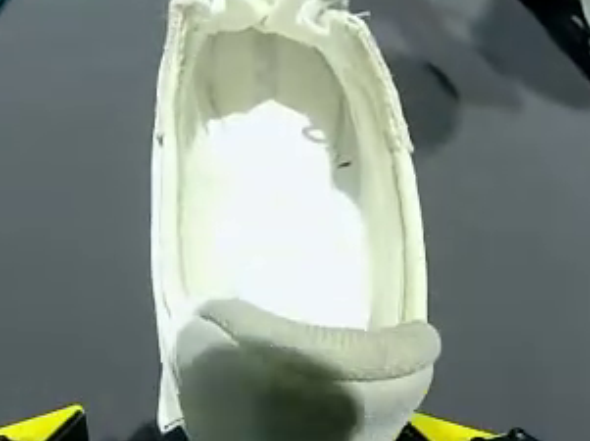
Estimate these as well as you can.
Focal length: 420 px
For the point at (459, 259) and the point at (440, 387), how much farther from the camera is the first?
Around 3.6 cm
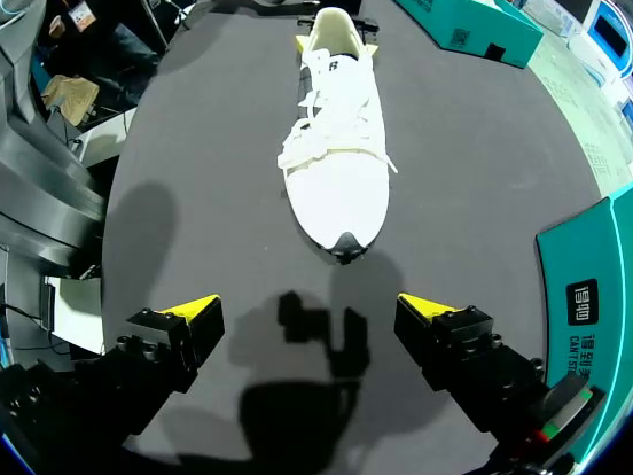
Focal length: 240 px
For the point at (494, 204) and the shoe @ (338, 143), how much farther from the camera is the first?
Around 5.4 cm
